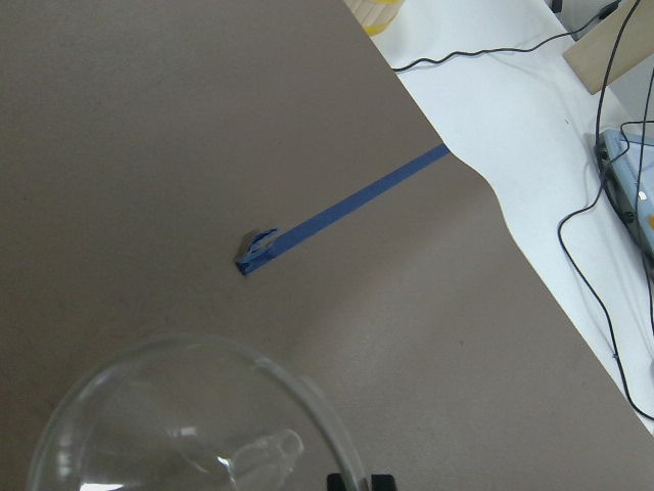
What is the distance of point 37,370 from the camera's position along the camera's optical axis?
200 mm

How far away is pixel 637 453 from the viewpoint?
36.2 cm

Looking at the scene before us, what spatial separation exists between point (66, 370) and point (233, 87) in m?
0.197

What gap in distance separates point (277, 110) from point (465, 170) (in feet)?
0.545

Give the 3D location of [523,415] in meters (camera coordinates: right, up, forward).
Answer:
(0.133, -0.114, 0.321)

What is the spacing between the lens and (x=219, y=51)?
1.039 ft

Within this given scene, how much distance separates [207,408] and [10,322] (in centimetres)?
9.4

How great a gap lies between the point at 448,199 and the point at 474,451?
0.590ft

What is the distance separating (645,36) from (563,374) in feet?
2.203

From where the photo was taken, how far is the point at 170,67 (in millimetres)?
293

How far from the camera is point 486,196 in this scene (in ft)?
1.283

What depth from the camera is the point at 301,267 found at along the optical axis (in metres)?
0.282

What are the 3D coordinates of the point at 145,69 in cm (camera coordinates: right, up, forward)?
(-10.8, 10.7, 28.4)

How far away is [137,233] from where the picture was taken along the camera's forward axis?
0.243 m

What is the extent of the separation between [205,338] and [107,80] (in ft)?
0.515

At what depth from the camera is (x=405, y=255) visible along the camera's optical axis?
0.325 meters

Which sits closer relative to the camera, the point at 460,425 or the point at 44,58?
the point at 44,58

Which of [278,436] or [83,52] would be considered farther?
[83,52]

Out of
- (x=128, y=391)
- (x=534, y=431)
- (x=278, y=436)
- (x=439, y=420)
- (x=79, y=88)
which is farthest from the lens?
(x=534, y=431)

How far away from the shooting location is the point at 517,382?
330mm

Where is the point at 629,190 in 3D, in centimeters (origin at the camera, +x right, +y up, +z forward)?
(45.1, 8.4, 70.3)

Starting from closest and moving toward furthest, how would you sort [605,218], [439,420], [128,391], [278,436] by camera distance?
[128,391]
[278,436]
[439,420]
[605,218]

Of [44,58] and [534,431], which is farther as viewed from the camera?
[534,431]
